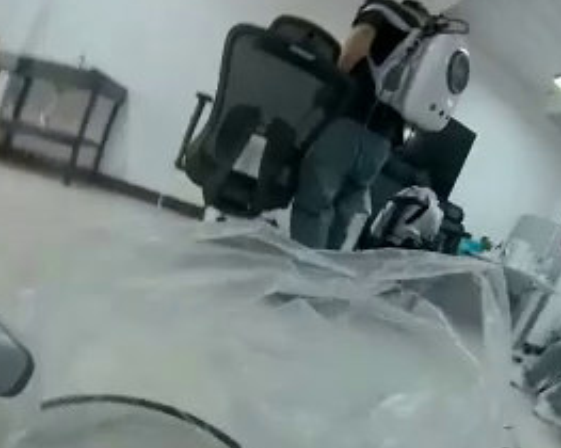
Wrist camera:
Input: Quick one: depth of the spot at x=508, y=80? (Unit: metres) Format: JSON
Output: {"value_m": 3.18}
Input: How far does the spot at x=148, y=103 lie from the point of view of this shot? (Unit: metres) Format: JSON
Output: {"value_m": 2.86}
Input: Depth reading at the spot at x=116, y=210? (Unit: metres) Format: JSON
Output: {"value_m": 2.24}
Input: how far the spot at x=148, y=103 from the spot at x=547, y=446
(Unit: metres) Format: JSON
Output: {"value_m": 3.61}
